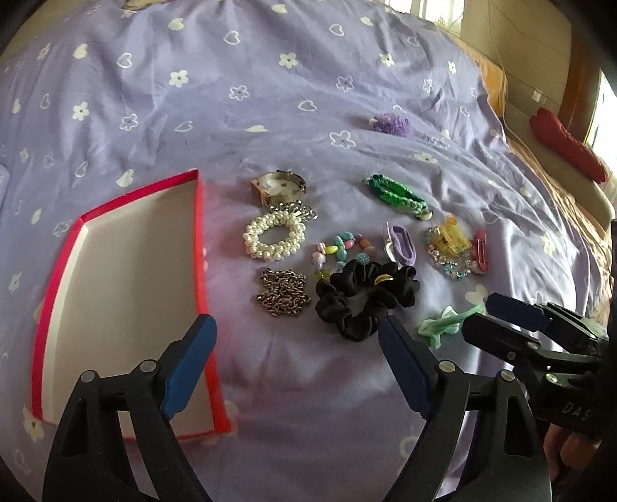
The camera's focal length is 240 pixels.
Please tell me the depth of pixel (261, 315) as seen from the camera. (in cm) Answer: 18
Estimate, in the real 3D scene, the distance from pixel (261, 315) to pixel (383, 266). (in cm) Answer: 10
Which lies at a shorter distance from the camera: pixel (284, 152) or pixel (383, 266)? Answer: pixel (383, 266)
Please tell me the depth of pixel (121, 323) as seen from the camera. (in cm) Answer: 17
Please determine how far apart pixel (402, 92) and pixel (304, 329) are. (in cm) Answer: 61
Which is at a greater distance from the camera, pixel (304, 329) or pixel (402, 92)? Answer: pixel (402, 92)
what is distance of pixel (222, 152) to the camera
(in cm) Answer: 32
